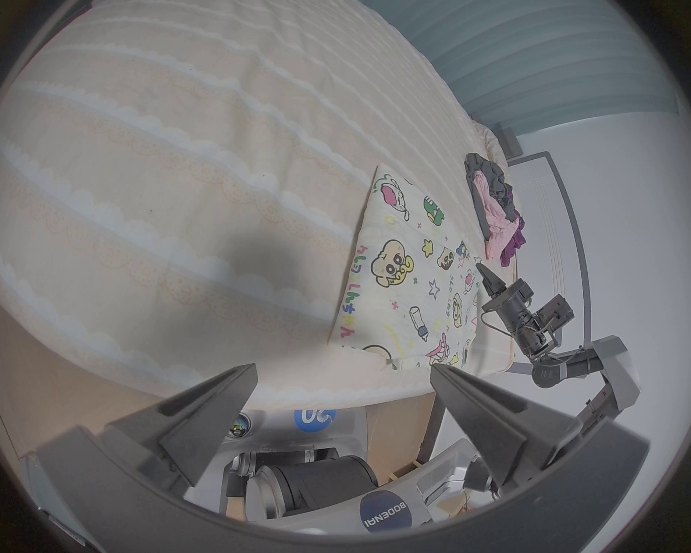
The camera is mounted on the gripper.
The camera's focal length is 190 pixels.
Of the point at [283, 414] and the point at [343, 174], the one in front from the camera's view is the point at [343, 174].
Of the point at [259, 361] and the point at [399, 159], the one in front from the camera's view is the point at [259, 361].
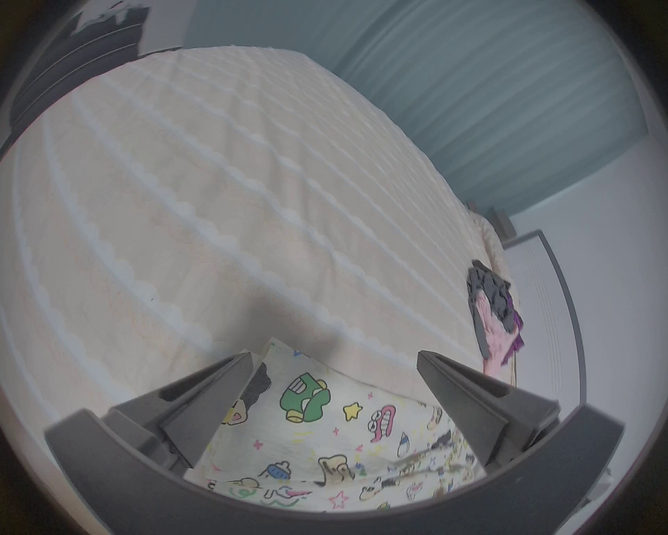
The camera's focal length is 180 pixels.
Of the point at [413, 411] and the point at [240, 302], the one in front from the camera's view is the point at [240, 302].
Of the point at [452, 218] and the point at [327, 356], the one in front from the camera's view is the point at [327, 356].
